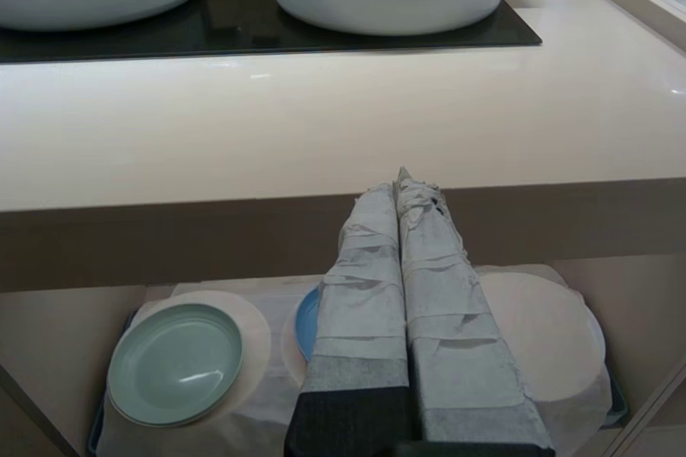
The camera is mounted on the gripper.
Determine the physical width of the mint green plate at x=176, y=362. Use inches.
7.3 inches
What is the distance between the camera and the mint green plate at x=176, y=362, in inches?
28.4 inches
